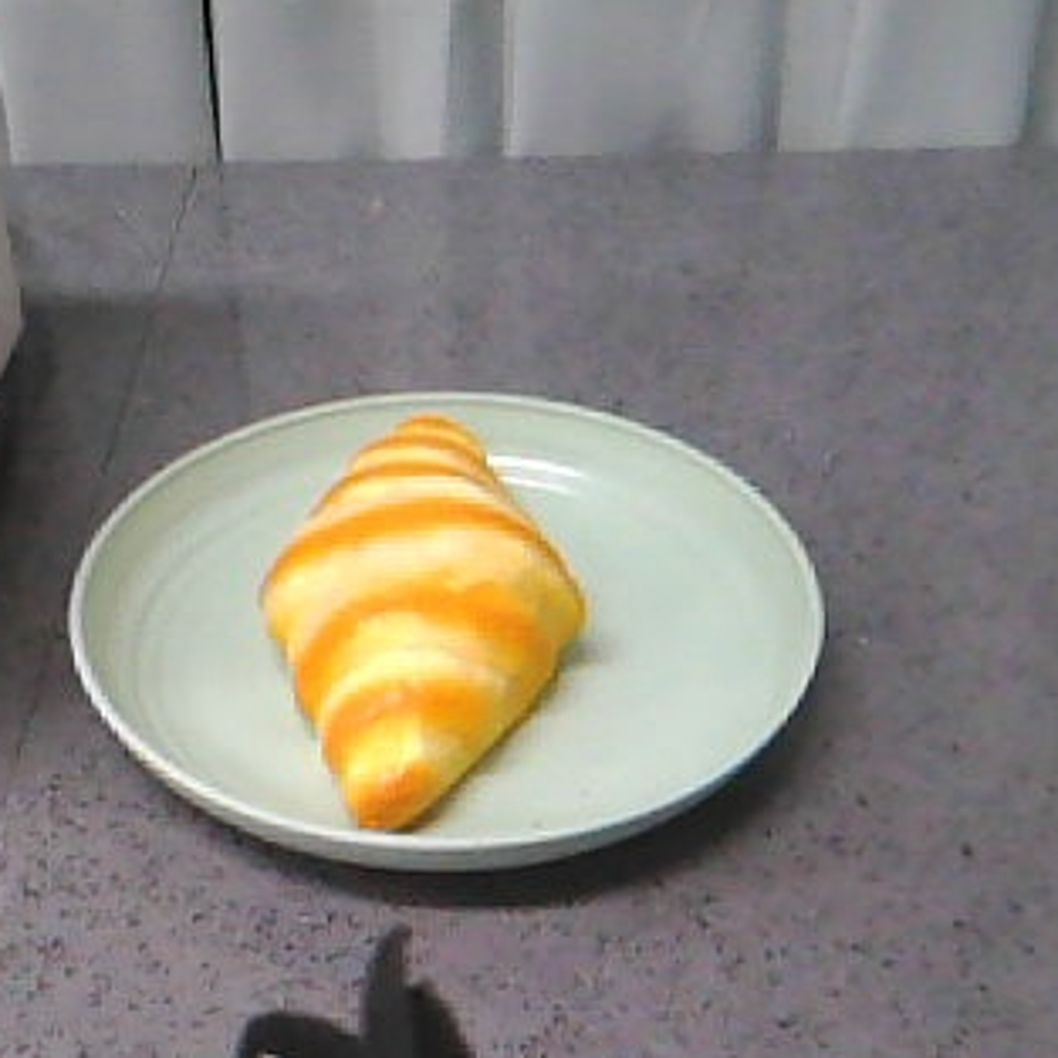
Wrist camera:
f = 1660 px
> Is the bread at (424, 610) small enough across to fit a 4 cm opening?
no
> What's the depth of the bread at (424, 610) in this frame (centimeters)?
about 40.8 cm
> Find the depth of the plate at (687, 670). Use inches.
about 17.4 in
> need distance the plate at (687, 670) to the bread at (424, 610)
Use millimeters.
about 81 mm
